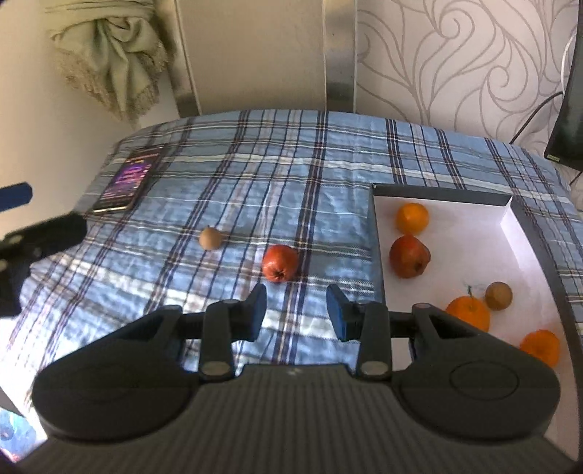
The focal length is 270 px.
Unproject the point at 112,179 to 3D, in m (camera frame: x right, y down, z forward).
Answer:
(-0.305, -0.074, 0.369)

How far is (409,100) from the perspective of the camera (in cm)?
50.3

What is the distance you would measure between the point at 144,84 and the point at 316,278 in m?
0.515

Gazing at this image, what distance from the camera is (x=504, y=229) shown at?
0.784 ft

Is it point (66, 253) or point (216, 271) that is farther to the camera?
point (66, 253)

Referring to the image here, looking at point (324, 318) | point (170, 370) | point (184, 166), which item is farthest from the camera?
point (184, 166)

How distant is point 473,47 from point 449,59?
6.6cm

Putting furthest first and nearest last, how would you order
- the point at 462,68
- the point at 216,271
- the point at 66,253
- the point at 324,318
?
the point at 462,68 > the point at 66,253 > the point at 216,271 > the point at 324,318

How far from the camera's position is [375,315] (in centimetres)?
8.3

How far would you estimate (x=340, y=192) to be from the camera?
1.024 feet

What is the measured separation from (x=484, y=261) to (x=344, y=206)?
0.164 m

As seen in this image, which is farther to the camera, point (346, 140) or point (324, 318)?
point (346, 140)

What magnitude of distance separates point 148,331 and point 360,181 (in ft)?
0.975

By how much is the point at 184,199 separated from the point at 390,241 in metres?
0.248

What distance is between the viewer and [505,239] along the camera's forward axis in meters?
0.234

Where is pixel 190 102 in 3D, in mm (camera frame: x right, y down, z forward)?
(-240, -277, 541)

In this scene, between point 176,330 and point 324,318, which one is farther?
point 324,318

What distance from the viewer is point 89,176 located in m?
0.479

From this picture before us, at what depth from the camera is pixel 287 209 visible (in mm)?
296

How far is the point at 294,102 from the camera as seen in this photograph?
51.2 centimetres

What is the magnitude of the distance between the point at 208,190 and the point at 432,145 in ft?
1.107

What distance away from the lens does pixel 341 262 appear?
244 mm

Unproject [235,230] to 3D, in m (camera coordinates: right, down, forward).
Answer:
(-0.064, 0.007, 0.281)
